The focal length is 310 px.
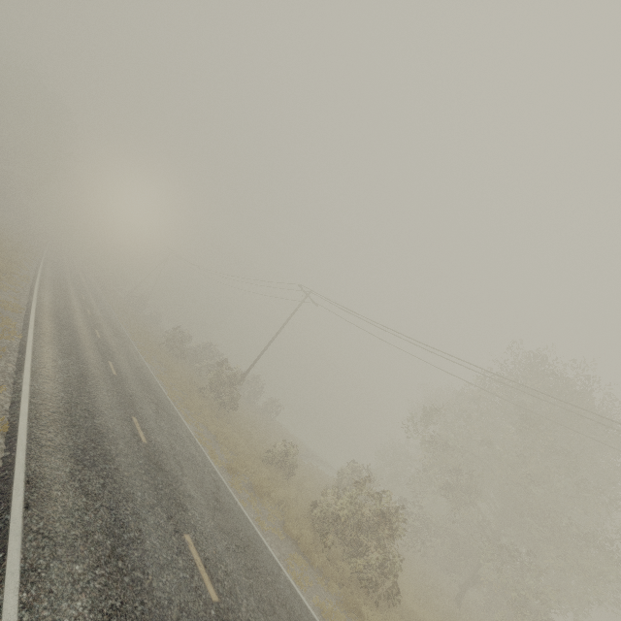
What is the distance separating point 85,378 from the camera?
12.3m

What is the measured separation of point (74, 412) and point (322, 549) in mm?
10400

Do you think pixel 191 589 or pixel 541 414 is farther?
pixel 541 414

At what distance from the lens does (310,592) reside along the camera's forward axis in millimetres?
9625

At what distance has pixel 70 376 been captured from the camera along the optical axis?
11.6 metres

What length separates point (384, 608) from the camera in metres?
11.9

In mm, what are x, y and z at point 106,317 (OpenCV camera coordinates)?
(-17740, 632, 26969)

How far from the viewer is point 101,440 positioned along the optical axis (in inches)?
356

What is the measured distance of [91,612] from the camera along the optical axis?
4.68 metres

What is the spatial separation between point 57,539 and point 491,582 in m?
22.3

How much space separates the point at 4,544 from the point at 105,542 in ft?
5.26

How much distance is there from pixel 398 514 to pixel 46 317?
19549mm

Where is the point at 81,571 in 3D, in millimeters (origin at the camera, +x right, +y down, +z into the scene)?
(-3798, 4346, 5160)

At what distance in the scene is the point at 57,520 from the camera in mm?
5758

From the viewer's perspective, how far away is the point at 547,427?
59.7 ft

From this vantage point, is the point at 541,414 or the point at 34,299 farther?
the point at 34,299

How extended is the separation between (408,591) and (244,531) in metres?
10.1

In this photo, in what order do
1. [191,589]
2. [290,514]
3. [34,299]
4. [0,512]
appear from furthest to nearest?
[34,299], [290,514], [191,589], [0,512]

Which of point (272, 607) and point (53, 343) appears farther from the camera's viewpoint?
point (53, 343)

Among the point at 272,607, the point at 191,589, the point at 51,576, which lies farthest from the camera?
the point at 272,607

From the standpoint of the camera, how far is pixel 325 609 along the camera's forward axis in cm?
913
